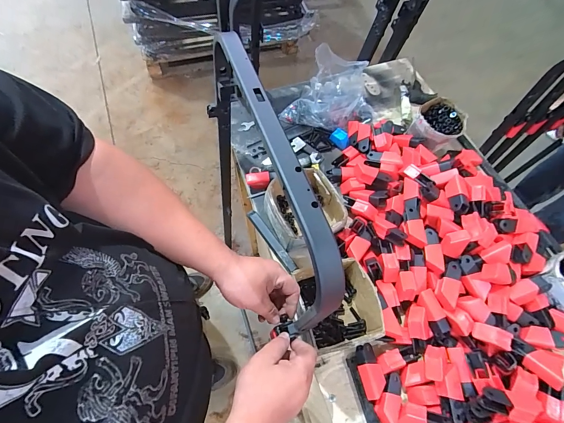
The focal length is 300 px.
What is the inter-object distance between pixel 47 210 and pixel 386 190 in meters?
0.637

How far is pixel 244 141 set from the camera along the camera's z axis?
0.777 meters

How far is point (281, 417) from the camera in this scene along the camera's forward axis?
354 millimetres

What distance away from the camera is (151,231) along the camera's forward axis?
0.363 metres

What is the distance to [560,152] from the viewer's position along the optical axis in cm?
116.1

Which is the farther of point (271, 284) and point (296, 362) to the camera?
point (271, 284)

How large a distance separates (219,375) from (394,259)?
929mm

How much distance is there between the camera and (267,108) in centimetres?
39.8

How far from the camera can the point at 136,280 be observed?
0.959 ft

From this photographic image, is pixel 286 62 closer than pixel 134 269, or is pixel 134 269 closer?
pixel 134 269

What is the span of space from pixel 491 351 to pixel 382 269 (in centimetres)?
22.9

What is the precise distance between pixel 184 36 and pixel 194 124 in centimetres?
52.4

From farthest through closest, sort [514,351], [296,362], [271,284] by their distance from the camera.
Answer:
[514,351], [271,284], [296,362]

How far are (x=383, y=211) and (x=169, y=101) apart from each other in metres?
1.657

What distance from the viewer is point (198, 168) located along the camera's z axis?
5.406 feet

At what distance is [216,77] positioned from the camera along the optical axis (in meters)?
0.572

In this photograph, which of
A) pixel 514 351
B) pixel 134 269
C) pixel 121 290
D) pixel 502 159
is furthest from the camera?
pixel 502 159

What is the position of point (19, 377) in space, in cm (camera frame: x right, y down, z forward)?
(-15.6, 9.9, 17.7)

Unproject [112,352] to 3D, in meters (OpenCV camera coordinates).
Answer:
(-0.135, 0.112, 0.237)

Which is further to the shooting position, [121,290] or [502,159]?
[502,159]

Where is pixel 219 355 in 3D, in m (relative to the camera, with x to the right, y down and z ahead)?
(-0.254, 0.582, 1.203)

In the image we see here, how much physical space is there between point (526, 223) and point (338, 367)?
19.73 inches

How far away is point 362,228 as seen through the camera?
2.069 ft
